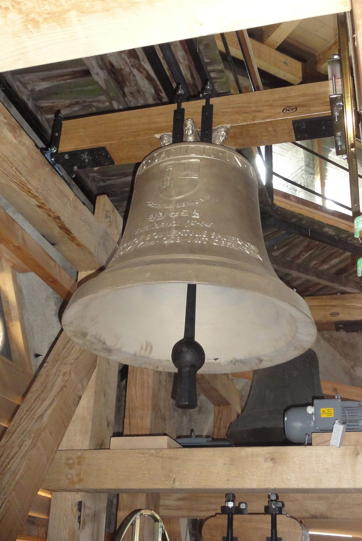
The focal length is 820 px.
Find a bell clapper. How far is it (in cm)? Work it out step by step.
Pixel: (188, 356)
Edge pixels: (186, 409), (191, 283)
Size in the image = sqrt((191 - 186)**2 + (409 - 283)**2) = 126 px
Real size ~ 45.0 cm
Depth = focal length * real size / size in the image = 820 * 45.0 / 126 = 292.9 cm
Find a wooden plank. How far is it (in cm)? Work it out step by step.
Pixel: (228, 109)
Edge pixels: (61, 139), (328, 105)
Size in the image = sqrt((328 - 61)**2 + (139 - 105)**2) = 269 px
Real size ~ 116.5 cm
Depth = focal length * real size / size in the image = 820 * 116.5 / 269 = 355.1 cm
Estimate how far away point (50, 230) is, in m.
3.67
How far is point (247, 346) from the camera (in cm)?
343.9
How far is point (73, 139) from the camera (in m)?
3.69
